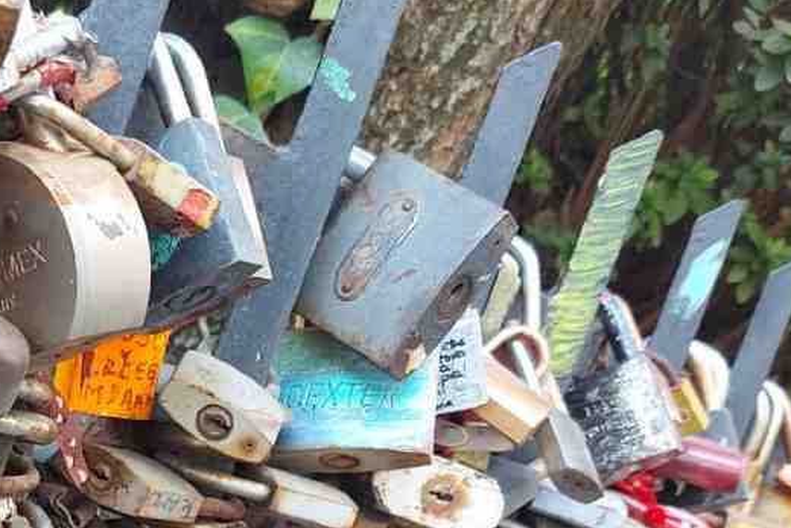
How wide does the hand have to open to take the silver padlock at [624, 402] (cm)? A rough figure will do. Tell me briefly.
The silver padlock at [624, 402] measures 5 centimetres across.
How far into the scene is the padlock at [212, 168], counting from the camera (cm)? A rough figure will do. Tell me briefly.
The range from the camera to the padlock at [212, 168] is 92 centimetres.
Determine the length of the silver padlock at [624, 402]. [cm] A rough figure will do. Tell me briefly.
Taking its longest dimension, the silver padlock at [624, 402] measures about 9 centimetres.
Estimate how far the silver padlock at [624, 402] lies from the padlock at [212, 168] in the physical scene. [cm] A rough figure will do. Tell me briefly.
The distance of the padlock at [212, 168] from the silver padlock at [624, 402] is about 37 centimetres.
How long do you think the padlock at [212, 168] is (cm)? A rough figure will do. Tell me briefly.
The estimated length of the padlock at [212, 168] is 11 centimetres.
